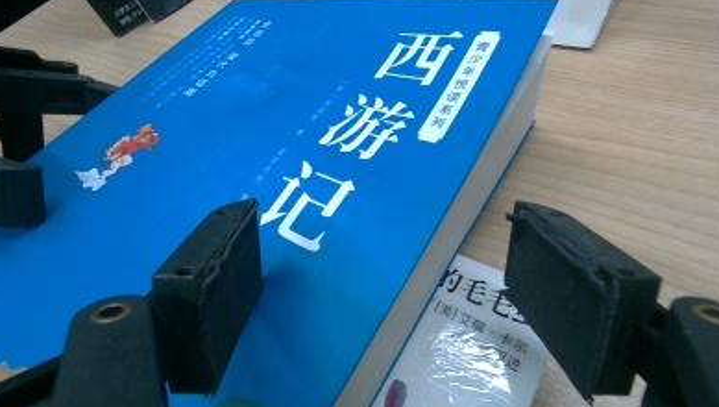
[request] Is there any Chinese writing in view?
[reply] Yes, there is Chinese writing in view.
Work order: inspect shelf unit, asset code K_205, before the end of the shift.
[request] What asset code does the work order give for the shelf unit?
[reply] K_205
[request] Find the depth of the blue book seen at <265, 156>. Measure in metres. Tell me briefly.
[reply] The depth is 0.131 m.
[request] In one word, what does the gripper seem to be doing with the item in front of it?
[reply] Grasping
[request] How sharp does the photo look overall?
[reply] Slightly soft and grainy
